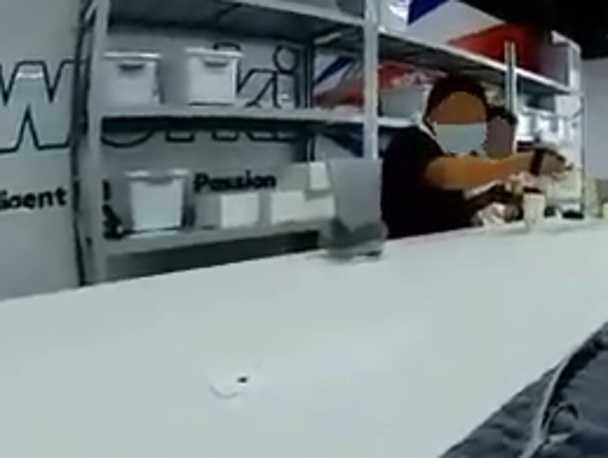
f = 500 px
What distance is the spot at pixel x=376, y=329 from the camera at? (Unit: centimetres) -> Approximately 56.7 cm.
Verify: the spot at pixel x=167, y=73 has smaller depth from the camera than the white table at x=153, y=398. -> No.
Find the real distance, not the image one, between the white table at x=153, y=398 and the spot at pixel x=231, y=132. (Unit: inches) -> approx 103.2 in
